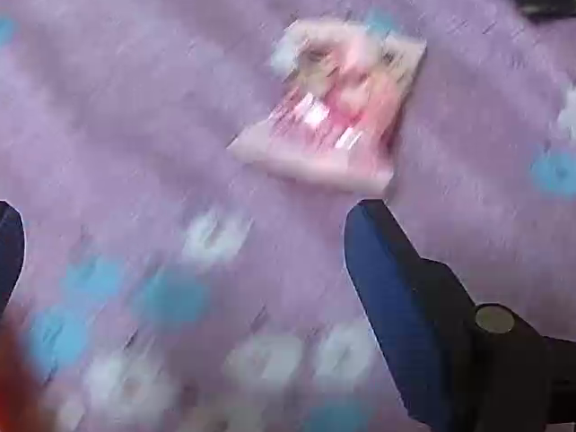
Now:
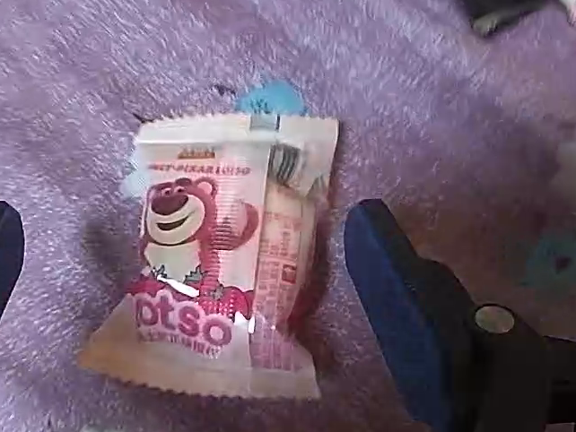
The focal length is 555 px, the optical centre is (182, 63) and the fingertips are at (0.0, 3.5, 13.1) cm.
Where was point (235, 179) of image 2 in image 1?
[358, 52]
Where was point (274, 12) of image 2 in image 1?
out of view
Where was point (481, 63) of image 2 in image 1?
[521, 28]
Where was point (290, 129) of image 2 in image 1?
[395, 38]
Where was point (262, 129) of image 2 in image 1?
[376, 36]
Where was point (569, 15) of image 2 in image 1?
out of view
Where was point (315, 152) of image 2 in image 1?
[408, 54]
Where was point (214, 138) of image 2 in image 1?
[344, 33]
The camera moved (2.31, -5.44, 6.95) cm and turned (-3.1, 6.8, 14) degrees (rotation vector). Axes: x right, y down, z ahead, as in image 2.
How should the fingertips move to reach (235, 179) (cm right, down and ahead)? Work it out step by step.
Match in image 1: (358, 52)
Lens distortion: small
Corrected for the turn = (358, 52) rotated by (3.1, -6.8, -14) degrees = (278, -10)
Shift in y = -10 - 179 = -189 px
Pixels from centre = -10 - 63 = -73 px
Depth = (focal length × move down - pixels from centre × move ahead) / shift = (555 × (-5.44) - (-73) × 6.95) / (-189) = (-3019.2 - (-507.35)) / (-189) = -2511.85 / (-189) = 13.3 cm
Right of the camera = (x - centre x) × depth / focal length = (235 - 182) × 13.3 / 555 = 1.3 cm
Down from the camera = (y - centre y) × depth / focal length = (179 - 63) × 13.3 / 555 = 2.8 cm
Offset = (right, down, depth) - fingertips = (1.3, 2.8, 13.3) - (0.0, 3.5, 13.1) = (1.3, -0.7, 0.2) cm
Between the fingers? yes
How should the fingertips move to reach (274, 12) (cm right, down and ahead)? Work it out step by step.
Match in image 1: out of view, so can't triangulate
Depth by eye ≈ 16.8 cm
Right of the camera = (x - centre x) × depth / focal length = (274 - 182) × 16.8 / 555 = 2.8 cm
Down from the camera = (y - centre y) × depth / focal length = (12 - 63) × 16.8 / 555 = -1.5 cm
Offset = (right, down, depth) - fingertips = (2.8, -1.5, 16.8) - (0.0, 3.5, 13.1) = (2.8, -5.0, 3.7) cm
Between the fingers? no
